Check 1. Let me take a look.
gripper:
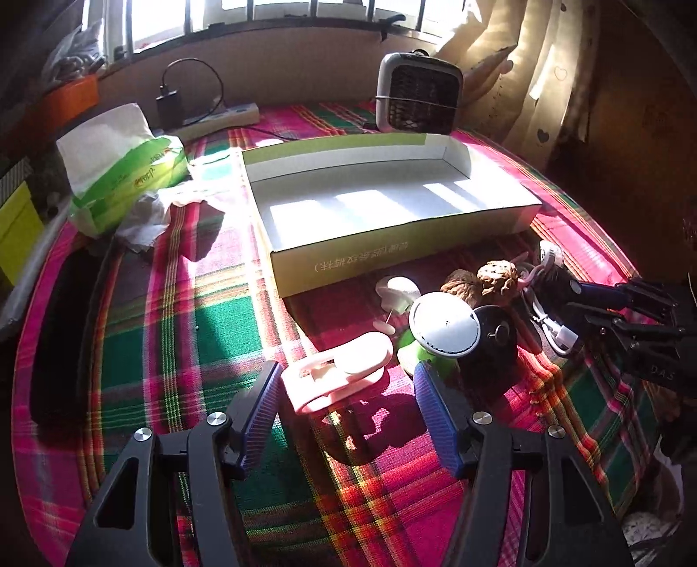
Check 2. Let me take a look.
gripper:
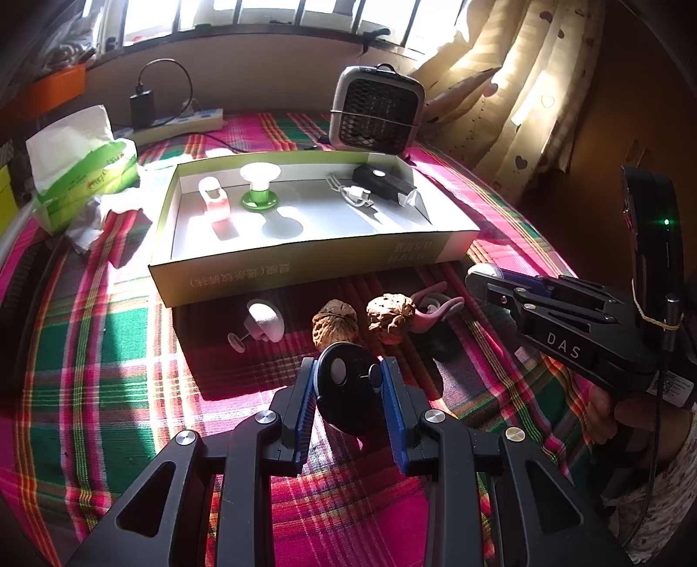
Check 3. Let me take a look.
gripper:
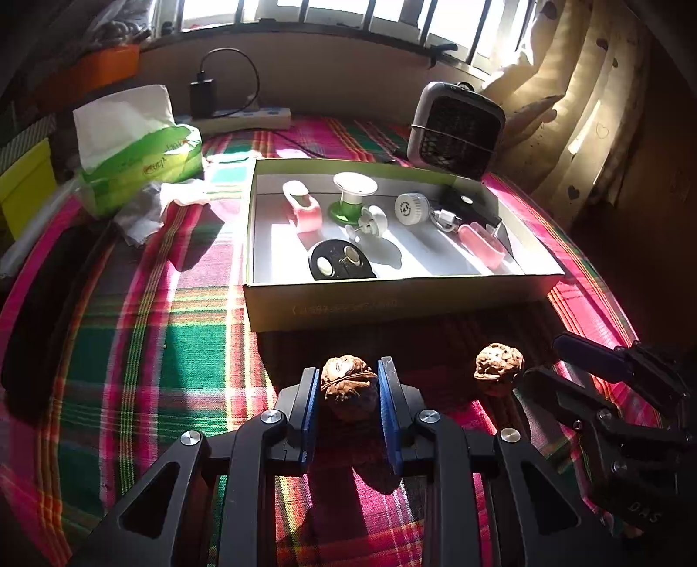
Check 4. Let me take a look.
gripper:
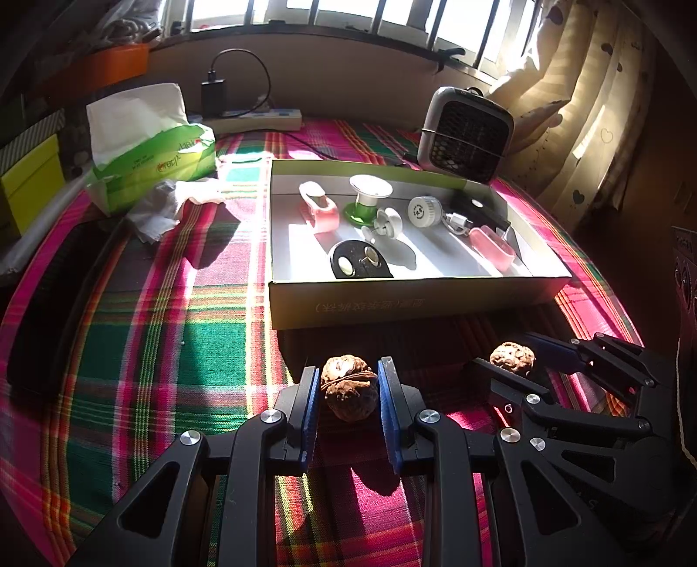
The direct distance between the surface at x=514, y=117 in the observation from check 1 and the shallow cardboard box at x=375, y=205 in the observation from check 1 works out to 75.0cm.
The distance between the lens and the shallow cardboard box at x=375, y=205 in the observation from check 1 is 21.3cm.
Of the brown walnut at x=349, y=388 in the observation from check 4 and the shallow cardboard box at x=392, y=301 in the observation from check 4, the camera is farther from the shallow cardboard box.
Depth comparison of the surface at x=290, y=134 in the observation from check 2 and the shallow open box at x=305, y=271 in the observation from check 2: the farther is the surface at x=290, y=134 in the observation from check 2.
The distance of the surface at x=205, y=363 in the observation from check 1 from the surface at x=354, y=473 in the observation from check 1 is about 9.2cm.
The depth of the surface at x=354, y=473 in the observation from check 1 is 9.9cm.
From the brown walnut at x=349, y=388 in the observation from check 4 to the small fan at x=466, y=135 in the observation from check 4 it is 33.4cm.
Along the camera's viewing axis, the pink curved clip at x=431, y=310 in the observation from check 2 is 16.4cm out.
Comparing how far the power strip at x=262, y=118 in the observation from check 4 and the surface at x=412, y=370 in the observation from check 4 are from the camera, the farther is the power strip at x=262, y=118 in the observation from check 4.
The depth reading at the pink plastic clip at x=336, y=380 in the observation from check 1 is 10.5cm.
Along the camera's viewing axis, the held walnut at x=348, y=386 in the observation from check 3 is 9.8cm out.
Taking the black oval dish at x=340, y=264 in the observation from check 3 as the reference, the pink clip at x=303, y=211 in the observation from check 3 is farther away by 2.9cm.
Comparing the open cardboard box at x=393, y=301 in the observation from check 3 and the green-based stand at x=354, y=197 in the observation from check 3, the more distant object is the green-based stand.
